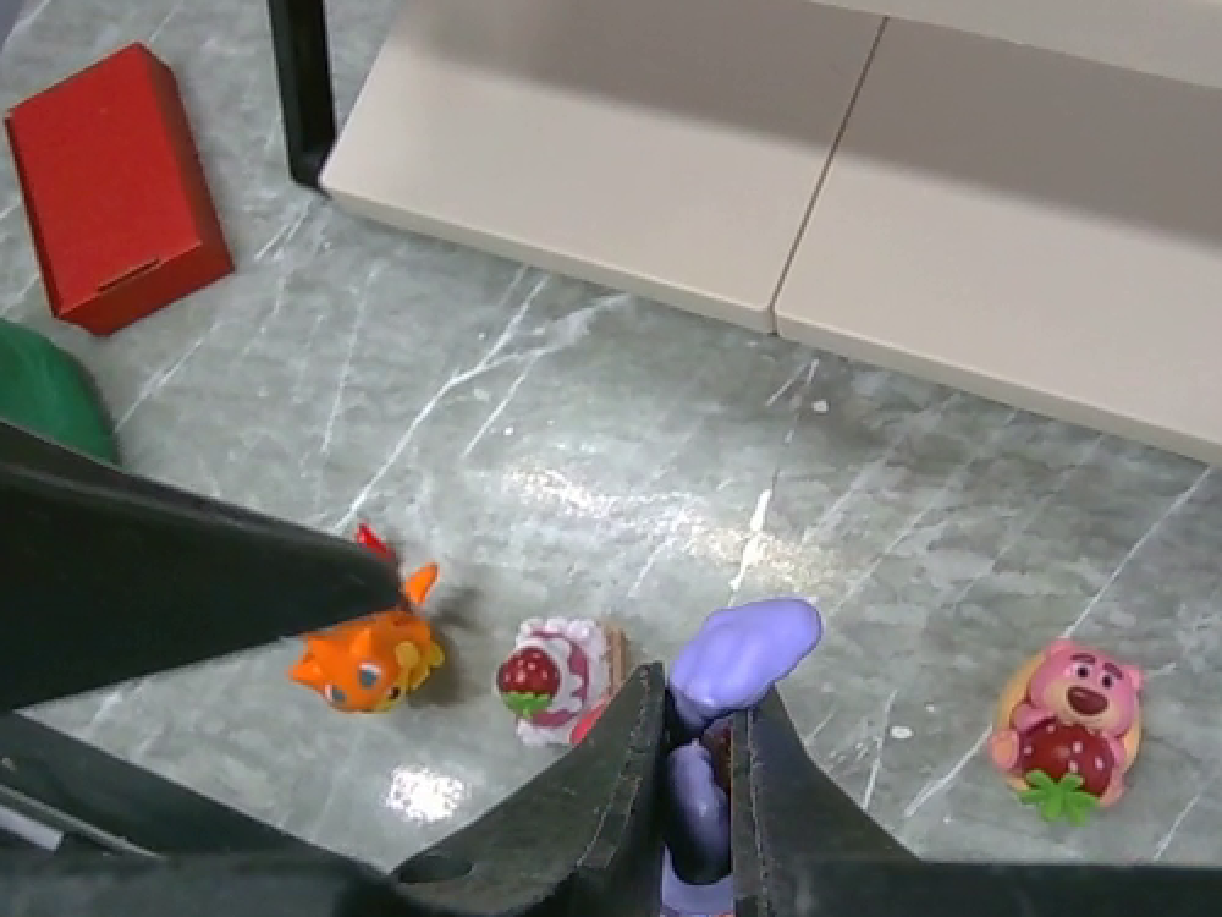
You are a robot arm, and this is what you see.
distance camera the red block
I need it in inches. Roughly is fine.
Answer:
18 inches.
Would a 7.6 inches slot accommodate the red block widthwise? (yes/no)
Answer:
Yes.
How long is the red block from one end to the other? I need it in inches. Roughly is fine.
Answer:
5 inches.
